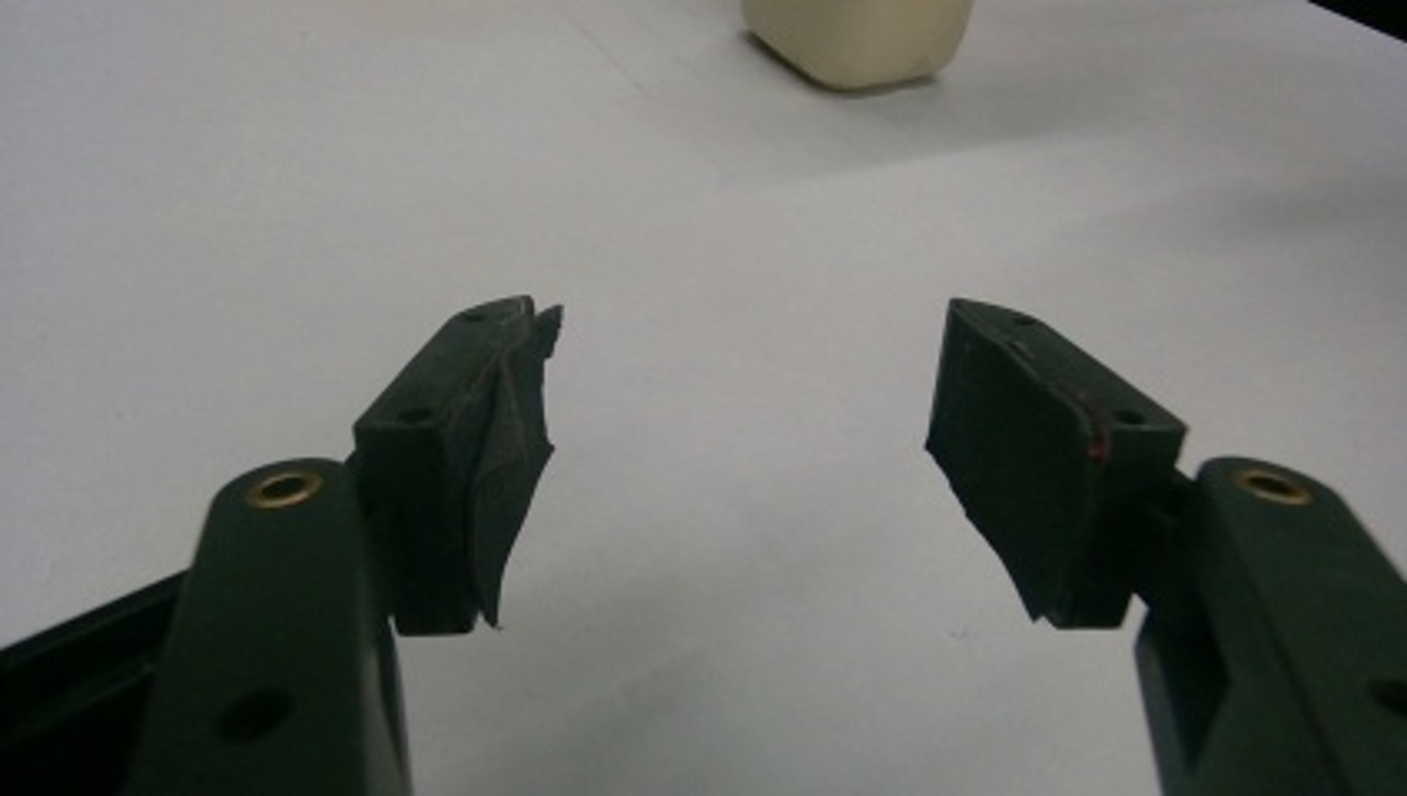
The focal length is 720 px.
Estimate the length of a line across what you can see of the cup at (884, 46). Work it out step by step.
True size ≈ 8.2 cm
Edges: (768, 46), (957, 46)
Size in pixels = 957 − 768 = 189 px
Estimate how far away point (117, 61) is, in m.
0.247
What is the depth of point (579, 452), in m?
0.165
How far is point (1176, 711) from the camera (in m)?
0.067
